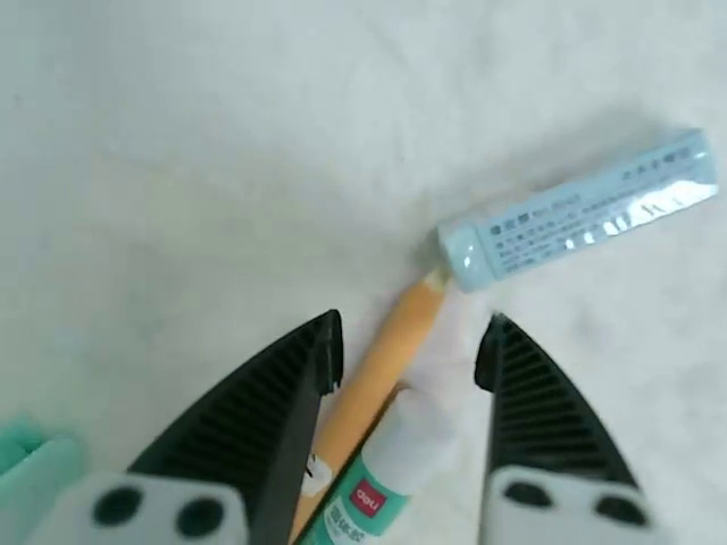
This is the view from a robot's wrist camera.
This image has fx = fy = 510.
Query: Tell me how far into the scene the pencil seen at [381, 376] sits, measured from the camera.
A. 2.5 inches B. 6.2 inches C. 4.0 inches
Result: B.
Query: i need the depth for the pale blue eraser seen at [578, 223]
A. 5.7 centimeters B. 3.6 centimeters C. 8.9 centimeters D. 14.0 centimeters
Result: D.
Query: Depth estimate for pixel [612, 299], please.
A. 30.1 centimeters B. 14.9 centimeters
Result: B.
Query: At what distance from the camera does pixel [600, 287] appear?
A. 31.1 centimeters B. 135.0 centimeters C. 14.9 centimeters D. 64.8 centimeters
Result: C.
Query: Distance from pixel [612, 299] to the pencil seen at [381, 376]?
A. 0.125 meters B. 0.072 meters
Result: B.
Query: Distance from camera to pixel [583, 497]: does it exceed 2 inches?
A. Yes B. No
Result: A.
